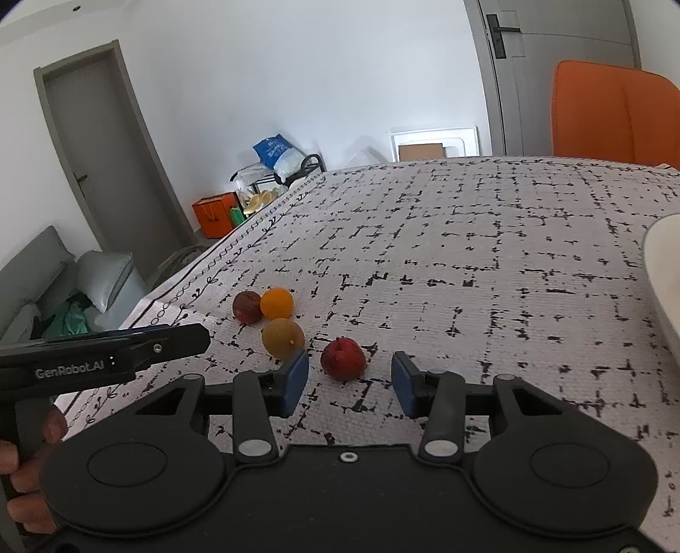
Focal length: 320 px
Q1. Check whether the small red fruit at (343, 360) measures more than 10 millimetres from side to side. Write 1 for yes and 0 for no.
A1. 1

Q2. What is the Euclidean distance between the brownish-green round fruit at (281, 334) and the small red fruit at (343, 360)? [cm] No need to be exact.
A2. 5 centimetres

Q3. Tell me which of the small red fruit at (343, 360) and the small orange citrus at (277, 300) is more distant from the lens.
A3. the small orange citrus

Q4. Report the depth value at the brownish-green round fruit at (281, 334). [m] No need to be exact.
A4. 0.19 metres

